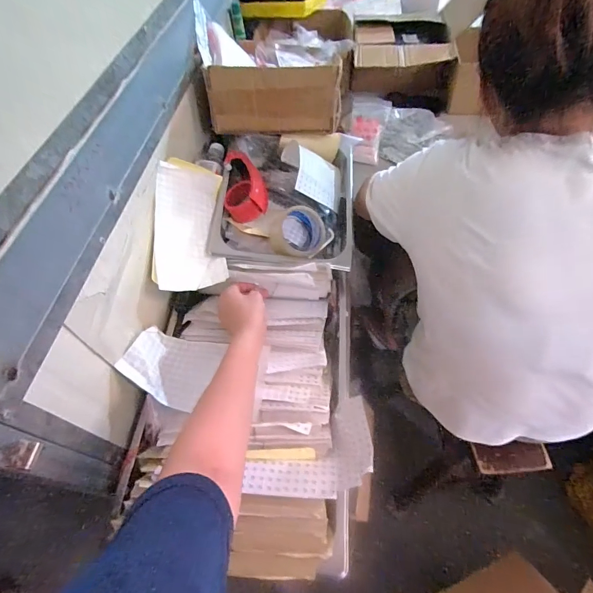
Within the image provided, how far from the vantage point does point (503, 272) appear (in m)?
0.474

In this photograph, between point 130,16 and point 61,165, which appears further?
point 130,16

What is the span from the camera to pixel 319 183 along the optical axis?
70.7cm

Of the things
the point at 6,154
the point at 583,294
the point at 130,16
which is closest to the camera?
the point at 6,154

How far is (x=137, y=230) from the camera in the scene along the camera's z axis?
55.0cm

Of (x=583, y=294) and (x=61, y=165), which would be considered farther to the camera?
(x=583, y=294)

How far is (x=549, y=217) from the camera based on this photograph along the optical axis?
1.460ft

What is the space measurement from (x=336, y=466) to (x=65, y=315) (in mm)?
384

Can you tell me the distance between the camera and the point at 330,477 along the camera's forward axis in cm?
47.0

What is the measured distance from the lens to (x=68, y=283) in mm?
408

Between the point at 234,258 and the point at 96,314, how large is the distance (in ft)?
0.808

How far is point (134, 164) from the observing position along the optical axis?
0.525 m

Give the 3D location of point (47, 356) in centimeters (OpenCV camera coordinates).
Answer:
(-26.6, 6.4, 38.6)

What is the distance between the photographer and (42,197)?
14.38 inches

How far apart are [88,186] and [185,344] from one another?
0.949ft

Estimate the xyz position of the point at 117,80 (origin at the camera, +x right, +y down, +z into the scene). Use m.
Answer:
(-0.238, -0.288, 0.481)

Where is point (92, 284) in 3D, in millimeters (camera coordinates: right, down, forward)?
(-255, -15, 451)

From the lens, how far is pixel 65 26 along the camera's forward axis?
1.304ft

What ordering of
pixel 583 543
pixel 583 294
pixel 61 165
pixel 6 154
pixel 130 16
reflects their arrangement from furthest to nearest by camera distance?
pixel 583 543
pixel 130 16
pixel 583 294
pixel 61 165
pixel 6 154

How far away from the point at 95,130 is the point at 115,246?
0.144 meters

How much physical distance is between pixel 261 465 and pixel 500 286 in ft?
1.320

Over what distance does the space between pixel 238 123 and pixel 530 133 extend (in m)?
0.516

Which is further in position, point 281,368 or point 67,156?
point 281,368
